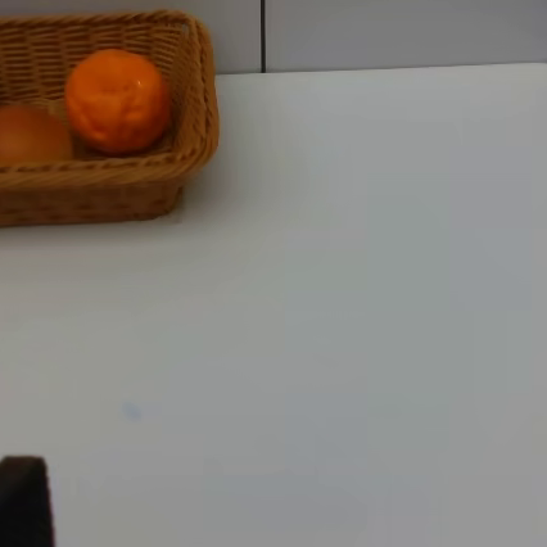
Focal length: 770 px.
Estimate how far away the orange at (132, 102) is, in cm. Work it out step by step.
Real span ≈ 7.2 cm
Endpoints: (66, 102), (170, 102)
Span in the image = 170 − 66 = 104 px
Distance from the camera = focal length × real span ÷ span in the image = 770 × 7.2 ÷ 104 = 53.3 cm
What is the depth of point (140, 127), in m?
0.542
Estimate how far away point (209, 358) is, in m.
0.463
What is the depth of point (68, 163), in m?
0.476
